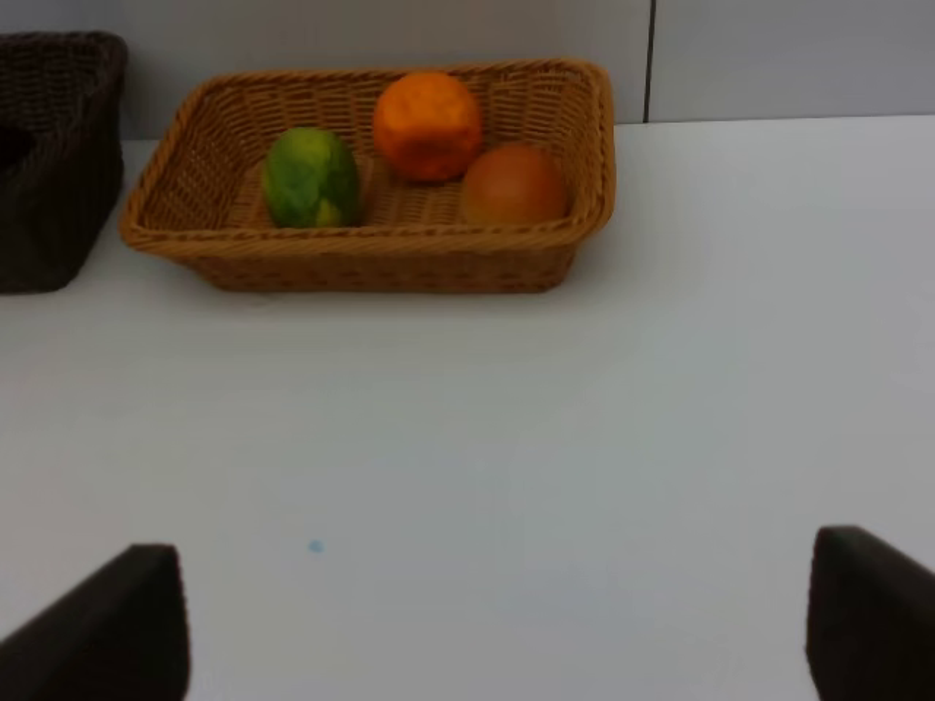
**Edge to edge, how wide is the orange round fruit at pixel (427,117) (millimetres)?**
Roughly 70 mm.

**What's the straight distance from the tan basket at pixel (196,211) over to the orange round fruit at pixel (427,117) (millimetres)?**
They're about 163 mm apart.

